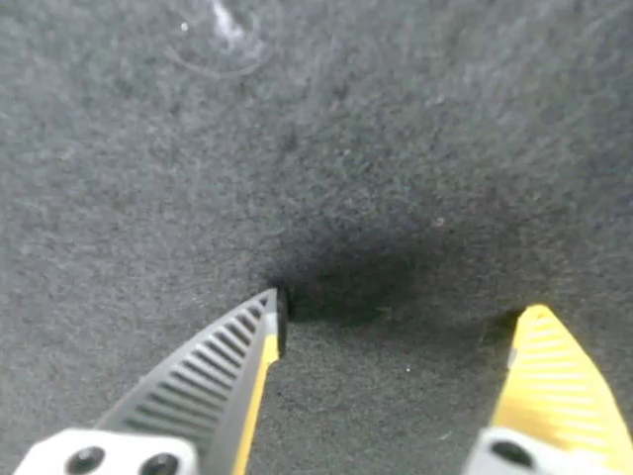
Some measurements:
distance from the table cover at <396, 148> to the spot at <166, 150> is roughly 0.055 m
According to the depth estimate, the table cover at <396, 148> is 0.102 m from the camera.
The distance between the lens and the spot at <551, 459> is 0.070 m.
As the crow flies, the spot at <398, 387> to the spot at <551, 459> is 0.088 m.
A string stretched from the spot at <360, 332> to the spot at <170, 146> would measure 0.079 m.
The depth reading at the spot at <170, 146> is 0.109 m.
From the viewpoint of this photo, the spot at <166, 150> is 0.110 m away.
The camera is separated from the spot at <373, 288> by 0.129 m.
